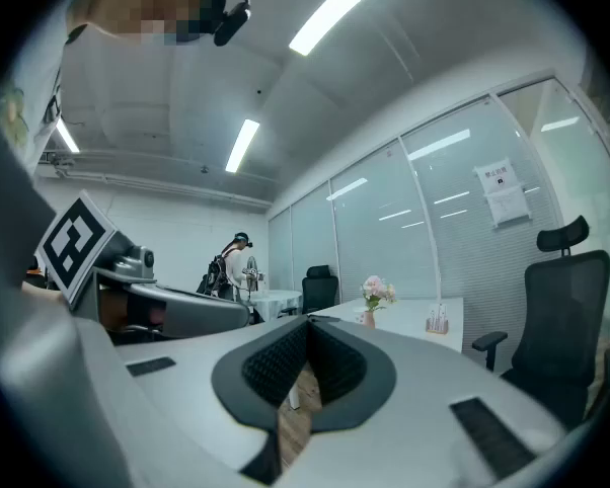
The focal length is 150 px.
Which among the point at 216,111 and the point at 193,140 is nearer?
the point at 216,111

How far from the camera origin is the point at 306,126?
224.0 centimetres

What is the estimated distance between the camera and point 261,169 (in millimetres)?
3241

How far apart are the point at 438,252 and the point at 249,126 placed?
2504mm

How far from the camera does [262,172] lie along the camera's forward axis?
3.24 metres

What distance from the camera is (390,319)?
33.25 inches

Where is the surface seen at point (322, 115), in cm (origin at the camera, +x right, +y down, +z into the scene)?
(28.9, -210.3, 204.5)

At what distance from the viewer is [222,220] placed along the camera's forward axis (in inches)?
133.93

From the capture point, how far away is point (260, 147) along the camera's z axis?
8.627ft

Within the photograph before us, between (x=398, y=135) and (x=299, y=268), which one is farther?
(x=299, y=268)

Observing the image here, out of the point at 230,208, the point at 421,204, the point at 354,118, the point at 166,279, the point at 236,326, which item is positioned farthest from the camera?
the point at 230,208

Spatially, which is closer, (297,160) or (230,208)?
(297,160)

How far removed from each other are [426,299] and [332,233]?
4.413ft

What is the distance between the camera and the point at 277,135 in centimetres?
239.5

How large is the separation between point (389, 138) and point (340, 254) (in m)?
1.52

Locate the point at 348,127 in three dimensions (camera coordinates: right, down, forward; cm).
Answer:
(63.8, -173.2, 187.6)

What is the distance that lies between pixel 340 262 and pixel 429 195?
1.24 meters

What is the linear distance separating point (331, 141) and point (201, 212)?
316.4 cm

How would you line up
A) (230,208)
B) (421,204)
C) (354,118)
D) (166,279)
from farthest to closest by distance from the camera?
(230,208) > (166,279) > (354,118) > (421,204)

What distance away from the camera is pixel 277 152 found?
9.175 ft

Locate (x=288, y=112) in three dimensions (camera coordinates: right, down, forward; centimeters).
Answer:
(-27.4, -210.1, 197.8)

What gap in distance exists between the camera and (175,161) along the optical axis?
2245mm

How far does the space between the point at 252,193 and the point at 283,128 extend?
1.82 m
